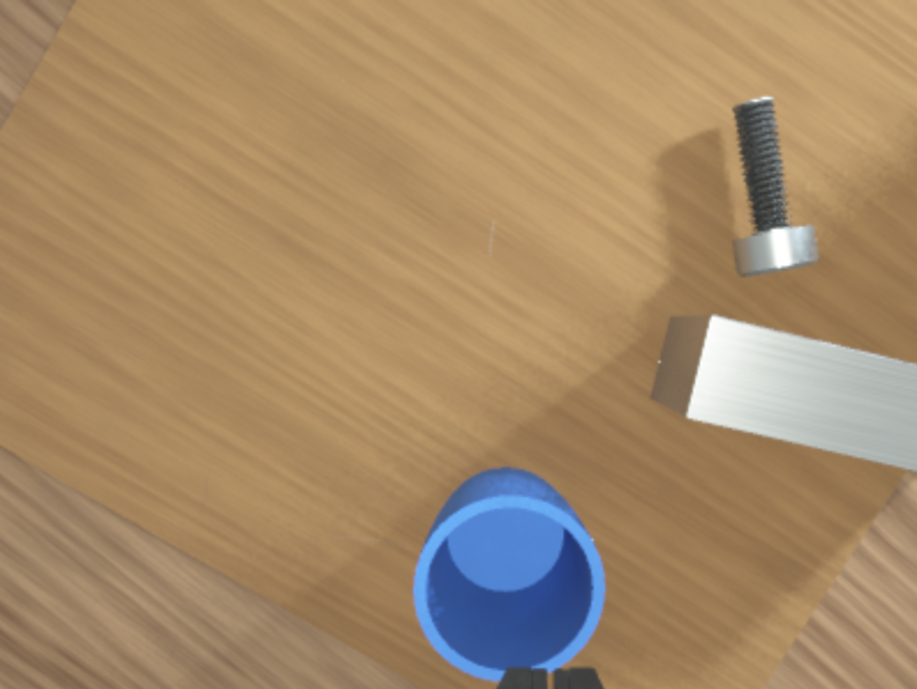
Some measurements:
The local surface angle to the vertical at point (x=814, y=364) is 90°.
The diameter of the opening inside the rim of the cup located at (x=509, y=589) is 4.0 cm.
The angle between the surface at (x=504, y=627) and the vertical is 3°.
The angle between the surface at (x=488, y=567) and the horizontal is 0°.
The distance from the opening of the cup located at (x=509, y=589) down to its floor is 5.5 cm.
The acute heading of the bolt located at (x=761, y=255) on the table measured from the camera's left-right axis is 79°.
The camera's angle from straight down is 3°.
